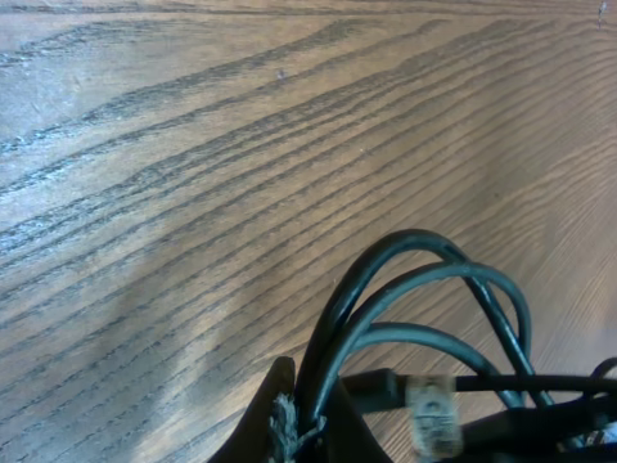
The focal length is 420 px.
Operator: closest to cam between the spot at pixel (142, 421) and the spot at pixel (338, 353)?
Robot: spot at pixel (338, 353)
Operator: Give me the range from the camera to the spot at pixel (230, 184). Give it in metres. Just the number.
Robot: 0.144
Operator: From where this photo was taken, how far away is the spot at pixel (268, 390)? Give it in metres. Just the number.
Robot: 0.076
